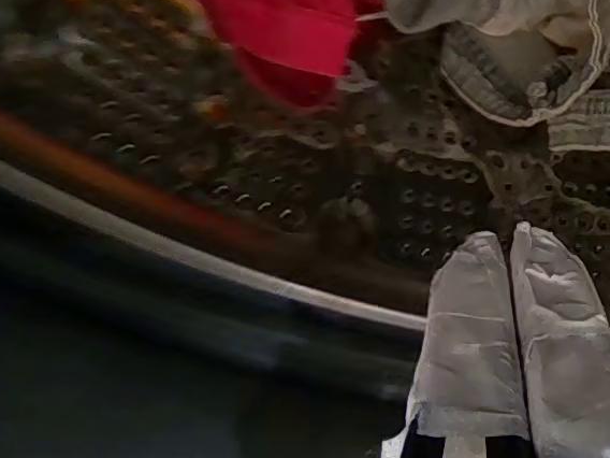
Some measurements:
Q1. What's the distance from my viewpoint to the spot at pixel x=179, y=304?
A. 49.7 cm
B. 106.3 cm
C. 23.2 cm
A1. C. 23.2 cm

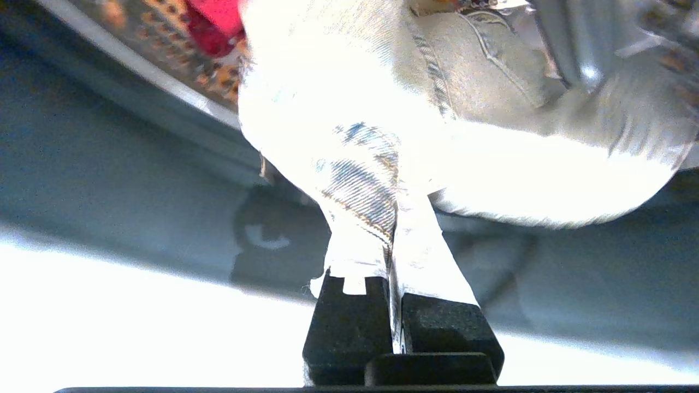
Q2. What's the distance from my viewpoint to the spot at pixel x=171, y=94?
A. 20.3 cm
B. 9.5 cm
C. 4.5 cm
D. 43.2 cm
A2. A. 20.3 cm

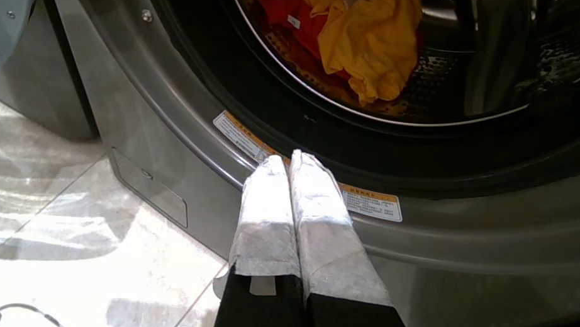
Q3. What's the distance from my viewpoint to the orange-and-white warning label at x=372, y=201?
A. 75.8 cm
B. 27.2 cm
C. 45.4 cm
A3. C. 45.4 cm

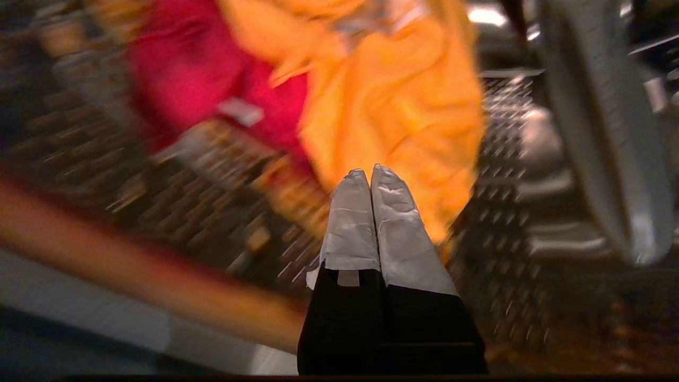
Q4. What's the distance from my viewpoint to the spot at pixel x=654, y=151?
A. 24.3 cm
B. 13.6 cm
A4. A. 24.3 cm

